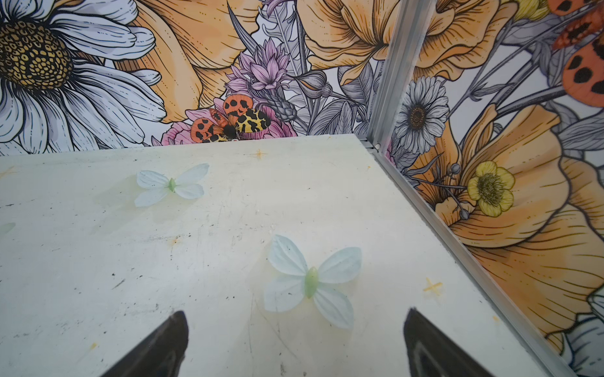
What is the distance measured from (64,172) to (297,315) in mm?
406

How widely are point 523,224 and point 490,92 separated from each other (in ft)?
0.497

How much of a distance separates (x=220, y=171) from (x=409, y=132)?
0.350 metres

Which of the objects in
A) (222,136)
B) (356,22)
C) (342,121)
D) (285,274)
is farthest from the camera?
(342,121)

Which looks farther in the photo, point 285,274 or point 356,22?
point 356,22

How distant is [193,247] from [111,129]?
0.997 feet

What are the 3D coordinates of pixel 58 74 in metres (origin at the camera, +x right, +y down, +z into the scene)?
(-0.364, -0.161, 0.322)

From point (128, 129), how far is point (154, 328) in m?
0.353

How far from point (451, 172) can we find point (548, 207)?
119mm

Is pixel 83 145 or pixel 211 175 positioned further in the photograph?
pixel 83 145

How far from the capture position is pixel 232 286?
8.31 inches

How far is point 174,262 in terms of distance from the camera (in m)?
0.226

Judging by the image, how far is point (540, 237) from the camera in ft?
0.785

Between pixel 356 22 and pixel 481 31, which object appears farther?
pixel 356 22

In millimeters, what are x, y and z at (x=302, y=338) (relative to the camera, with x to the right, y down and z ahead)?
(0, 121, 182)

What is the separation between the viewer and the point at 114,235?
0.245 meters

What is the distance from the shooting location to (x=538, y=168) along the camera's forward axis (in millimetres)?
238

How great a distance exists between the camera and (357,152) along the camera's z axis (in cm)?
41.1

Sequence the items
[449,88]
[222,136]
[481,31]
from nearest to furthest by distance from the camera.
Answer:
[481,31]
[449,88]
[222,136]

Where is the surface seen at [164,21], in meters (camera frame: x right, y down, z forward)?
(-0.199, -0.224, 0.316)

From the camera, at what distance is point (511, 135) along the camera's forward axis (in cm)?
26.0

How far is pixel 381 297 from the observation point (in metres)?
0.213

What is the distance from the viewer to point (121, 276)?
0.211 metres
